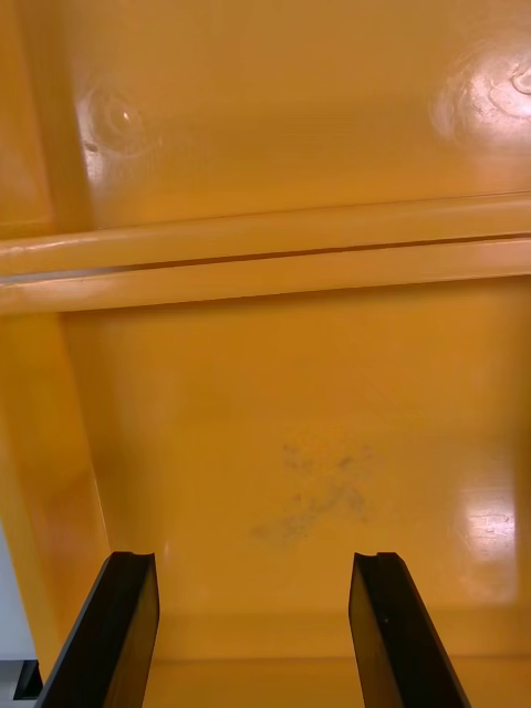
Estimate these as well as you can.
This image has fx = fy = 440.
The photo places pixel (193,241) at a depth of 7.1 inches.
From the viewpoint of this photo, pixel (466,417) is 10.2 inches away.
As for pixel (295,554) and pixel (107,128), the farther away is pixel (295,554).
